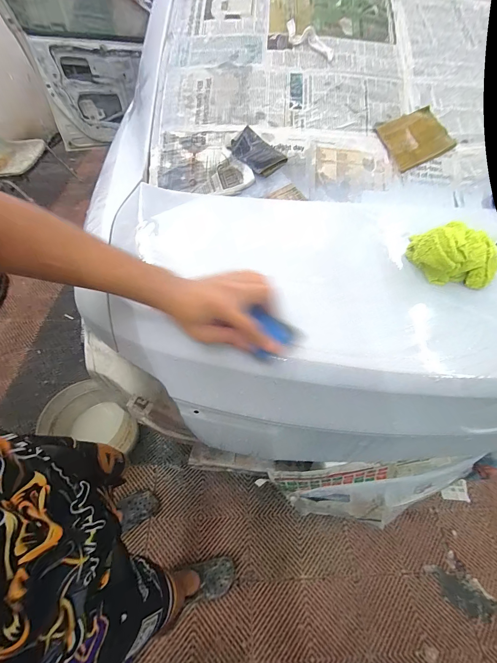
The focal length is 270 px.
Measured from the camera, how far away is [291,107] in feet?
1.856

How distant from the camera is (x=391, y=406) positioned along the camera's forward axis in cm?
37.5

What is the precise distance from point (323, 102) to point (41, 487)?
31.65 inches

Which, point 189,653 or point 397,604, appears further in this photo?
point 397,604

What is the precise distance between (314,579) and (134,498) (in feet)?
2.451

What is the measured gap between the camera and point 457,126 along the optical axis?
1.871 ft

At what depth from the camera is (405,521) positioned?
112.0 cm

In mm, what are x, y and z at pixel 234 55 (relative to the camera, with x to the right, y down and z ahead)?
(-30, -607, 597)

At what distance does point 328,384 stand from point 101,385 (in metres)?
1.067

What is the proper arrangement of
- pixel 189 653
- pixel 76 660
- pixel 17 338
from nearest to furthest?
pixel 76 660 < pixel 189 653 < pixel 17 338

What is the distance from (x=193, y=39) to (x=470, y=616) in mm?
1925

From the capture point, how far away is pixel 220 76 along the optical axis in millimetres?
591

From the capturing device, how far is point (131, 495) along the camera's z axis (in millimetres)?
1087

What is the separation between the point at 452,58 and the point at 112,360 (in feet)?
3.373

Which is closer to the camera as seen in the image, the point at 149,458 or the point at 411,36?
the point at 411,36

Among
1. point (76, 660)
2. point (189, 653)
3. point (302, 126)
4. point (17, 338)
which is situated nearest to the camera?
point (76, 660)

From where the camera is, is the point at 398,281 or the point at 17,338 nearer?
the point at 398,281

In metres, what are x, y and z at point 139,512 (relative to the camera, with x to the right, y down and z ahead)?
(-0.424, 0.705, 1.055)

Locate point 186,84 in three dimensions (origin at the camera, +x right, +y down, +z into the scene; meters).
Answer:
(-0.134, -0.536, 0.590)

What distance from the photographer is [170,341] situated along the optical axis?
0.387 metres

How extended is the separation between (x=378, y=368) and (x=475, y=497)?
4.281 ft

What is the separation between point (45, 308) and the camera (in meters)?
1.572

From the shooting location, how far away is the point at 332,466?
66.3cm
